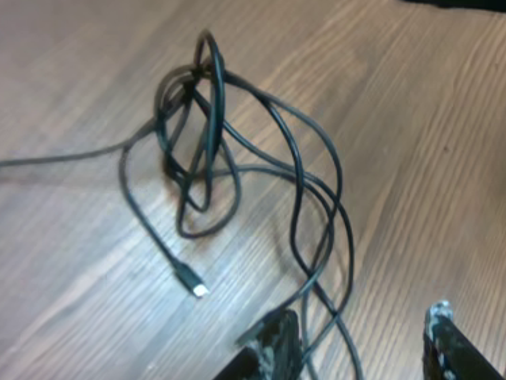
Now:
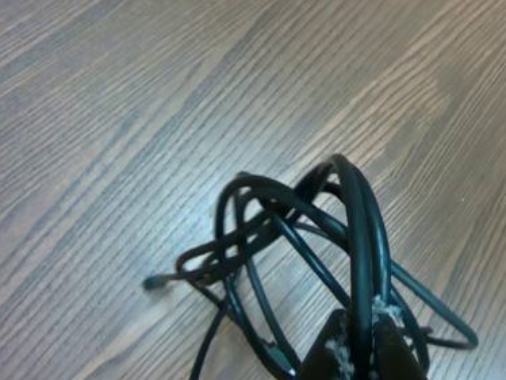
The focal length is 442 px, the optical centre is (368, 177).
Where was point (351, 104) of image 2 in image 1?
[276, 73]
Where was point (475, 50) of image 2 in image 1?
[385, 24]
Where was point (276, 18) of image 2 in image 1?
[199, 0]
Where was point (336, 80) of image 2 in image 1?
[260, 52]
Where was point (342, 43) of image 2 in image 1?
[263, 21]
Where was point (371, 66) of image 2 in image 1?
[291, 40]
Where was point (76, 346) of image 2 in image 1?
[25, 302]
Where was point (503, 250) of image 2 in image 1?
[426, 191]
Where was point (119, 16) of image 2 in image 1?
[44, 1]
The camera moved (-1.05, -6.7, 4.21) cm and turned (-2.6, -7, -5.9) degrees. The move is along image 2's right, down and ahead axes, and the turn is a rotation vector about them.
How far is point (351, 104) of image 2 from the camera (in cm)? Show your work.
Match in image 1: (276, 73)
Lens distortion: small
Corrected for the turn = (276, 73) rotated by (2.6, 7, 5.9) degrees = (342, 47)
Shift in y = 47 - 104 = -57 px
Pixels from centre = 47 - 177 = -130 px
Depth = (focal length * move down - pixels from centre * move ahead) / shift = (442 * (-6.7) - (-130) * 4.21) / (-57) = (-2961.4 - (-547.3)) / (-57) = -2414.1 / (-57) = 42.4 cm
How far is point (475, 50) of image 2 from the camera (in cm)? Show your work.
Match in image 1: (385, 24)
Lens distortion: small
Corrected for the turn = (385, 24) rotated by (2.6, 7, 5.9) degrees = (458, 4)
Shift in y = 4 - 50 = -46 px
Pixels from centre = 4 - 177 = -173 px
Depth = (focal length * move down - pixels from centre * move ahead) / shift = (442 * (-6.7) - (-173) * 4.21) / (-46) = (-2961.4 - (-728.33)) / (-46) = -2233.07 / (-46) = 48.5 cm
